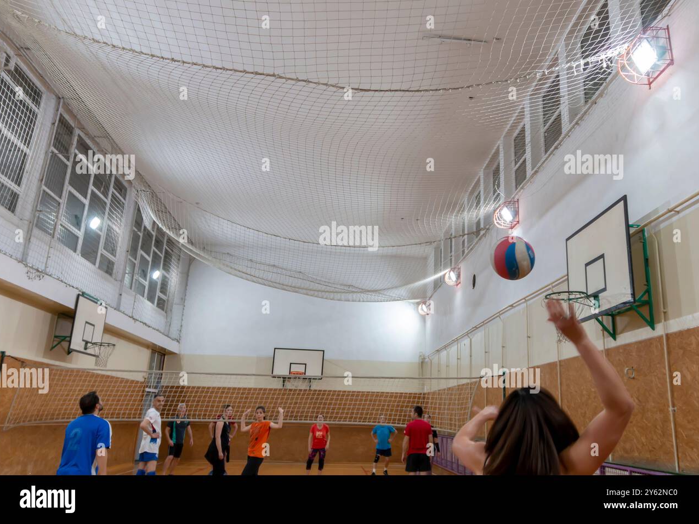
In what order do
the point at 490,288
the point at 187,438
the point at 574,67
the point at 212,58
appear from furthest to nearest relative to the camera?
the point at 187,438 → the point at 490,288 → the point at 212,58 → the point at 574,67

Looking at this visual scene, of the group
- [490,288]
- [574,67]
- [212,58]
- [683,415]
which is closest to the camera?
[683,415]

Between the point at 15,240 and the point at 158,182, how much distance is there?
14.0ft

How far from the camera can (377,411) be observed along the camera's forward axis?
17.6 m

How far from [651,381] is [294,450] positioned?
1401cm

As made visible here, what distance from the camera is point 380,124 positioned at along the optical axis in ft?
30.8

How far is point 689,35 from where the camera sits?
488 cm

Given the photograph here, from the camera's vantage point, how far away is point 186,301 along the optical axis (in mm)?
18897

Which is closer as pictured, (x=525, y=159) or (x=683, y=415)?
(x=683, y=415)

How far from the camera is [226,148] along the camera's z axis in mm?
10512

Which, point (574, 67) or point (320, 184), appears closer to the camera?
point (574, 67)

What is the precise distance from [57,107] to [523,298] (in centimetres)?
951

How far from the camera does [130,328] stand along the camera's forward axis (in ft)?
45.4

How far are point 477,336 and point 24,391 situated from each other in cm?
904

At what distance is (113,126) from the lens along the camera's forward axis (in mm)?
10110

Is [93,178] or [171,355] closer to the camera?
[93,178]

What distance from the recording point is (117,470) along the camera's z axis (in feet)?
45.0

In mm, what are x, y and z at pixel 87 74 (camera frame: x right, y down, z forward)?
(-4215, -3011, 8478)

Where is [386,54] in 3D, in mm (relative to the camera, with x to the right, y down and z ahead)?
(572, -3229, 8212)

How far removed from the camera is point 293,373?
59.1 ft

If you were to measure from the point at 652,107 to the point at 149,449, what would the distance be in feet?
28.5

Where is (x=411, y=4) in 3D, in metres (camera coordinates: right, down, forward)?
(0.86, -3.56, 7.29)

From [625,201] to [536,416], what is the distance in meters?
4.91
